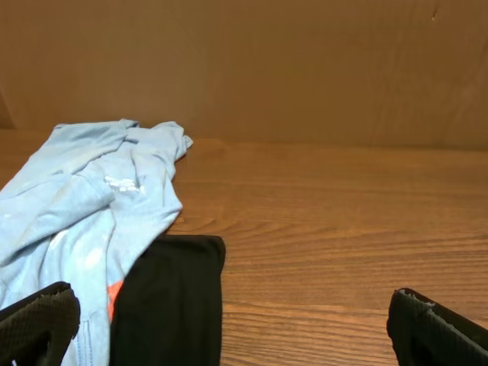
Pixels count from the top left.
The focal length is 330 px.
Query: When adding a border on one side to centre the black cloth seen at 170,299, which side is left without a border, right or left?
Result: right
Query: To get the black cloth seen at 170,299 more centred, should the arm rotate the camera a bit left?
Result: yes
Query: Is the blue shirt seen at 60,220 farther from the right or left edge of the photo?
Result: right
